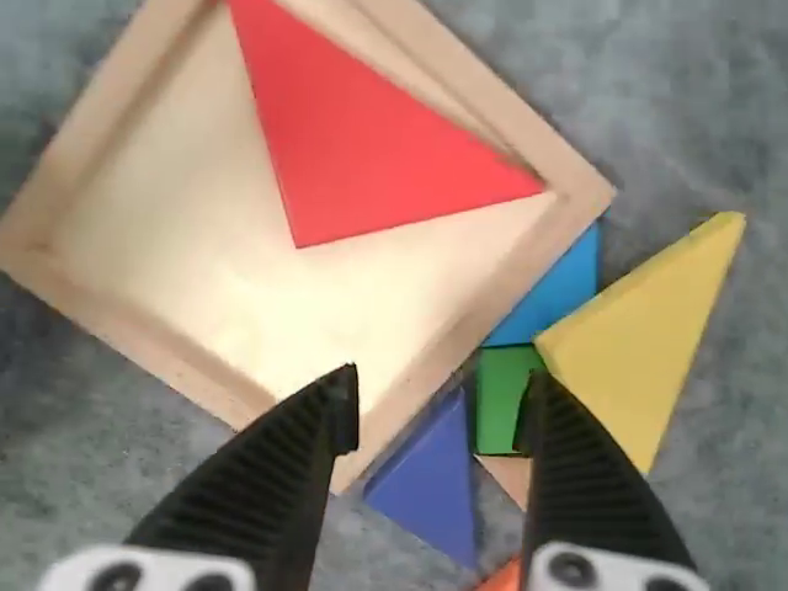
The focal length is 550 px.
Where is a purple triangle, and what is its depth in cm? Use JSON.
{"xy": [431, 482], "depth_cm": 17.0}
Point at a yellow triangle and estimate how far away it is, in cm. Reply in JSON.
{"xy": [640, 334], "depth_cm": 15.4}
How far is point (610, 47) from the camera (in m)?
0.147
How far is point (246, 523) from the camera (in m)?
0.082
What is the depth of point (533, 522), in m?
0.083
